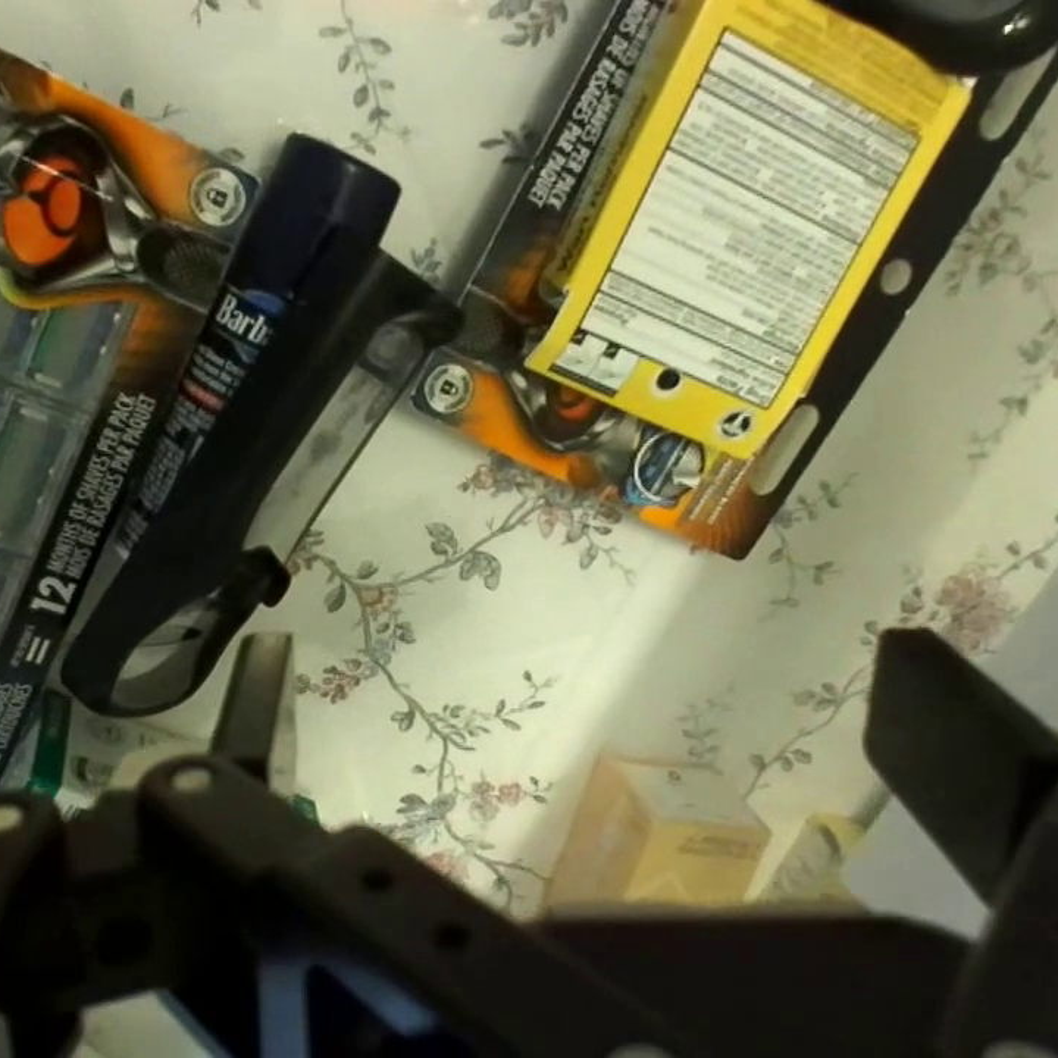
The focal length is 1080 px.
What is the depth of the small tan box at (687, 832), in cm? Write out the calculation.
Physical size: about 7.1 cm
Edges: (570, 832), (769, 832)
Size in pixels = 769 - 570 = 199 px
Distance from the camera = focal length * physical size / size in pixels = 1080 * 7.1 / 199 = 38.5 cm
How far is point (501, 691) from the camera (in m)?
0.383
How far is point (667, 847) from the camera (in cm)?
36.7
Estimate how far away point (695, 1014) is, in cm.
8.5
